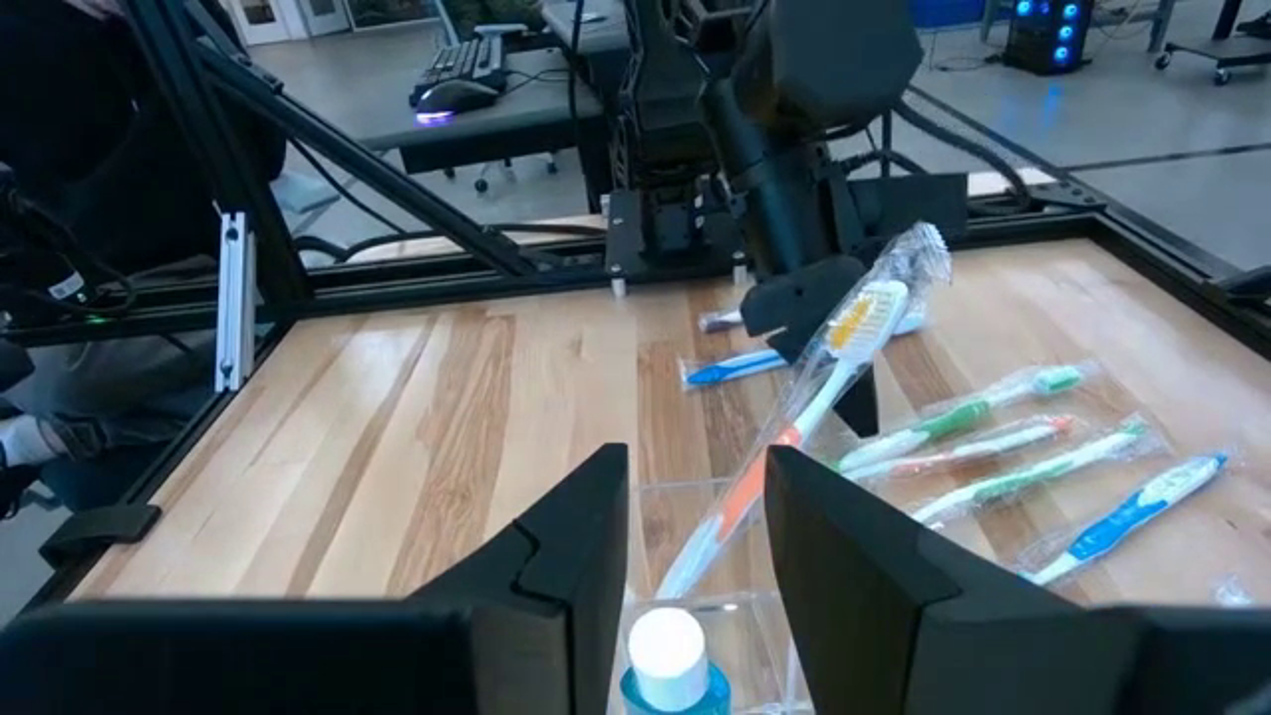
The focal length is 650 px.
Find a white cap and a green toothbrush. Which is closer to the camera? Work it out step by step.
White cap: at (668, 638), depth ≈ 18.6 cm
Green toothbrush: at (1047, 380), depth ≈ 39.8 cm
Compare the depths: 18.6 < 39.8
Closer: white cap
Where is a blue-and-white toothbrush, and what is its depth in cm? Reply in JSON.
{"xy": [1176, 483], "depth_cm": 32.2}
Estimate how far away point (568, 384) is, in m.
0.461
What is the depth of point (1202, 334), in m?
0.427
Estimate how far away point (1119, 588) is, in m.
0.284
